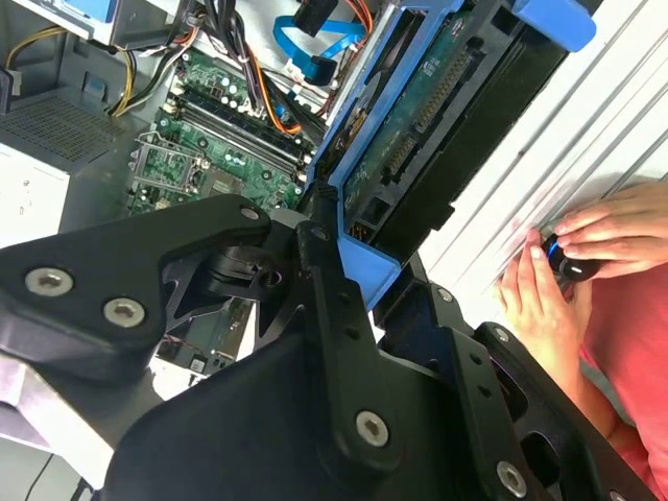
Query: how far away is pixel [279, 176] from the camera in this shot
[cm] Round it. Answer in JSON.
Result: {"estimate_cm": 46}
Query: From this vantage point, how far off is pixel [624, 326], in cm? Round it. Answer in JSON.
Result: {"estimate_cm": 58}
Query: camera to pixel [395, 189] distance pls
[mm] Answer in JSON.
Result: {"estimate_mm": 121}
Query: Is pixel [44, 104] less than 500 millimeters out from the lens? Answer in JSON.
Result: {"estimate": true}
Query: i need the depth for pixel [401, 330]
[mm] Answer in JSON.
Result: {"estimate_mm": 123}
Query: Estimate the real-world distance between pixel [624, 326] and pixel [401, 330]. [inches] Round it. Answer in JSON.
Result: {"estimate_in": 24}
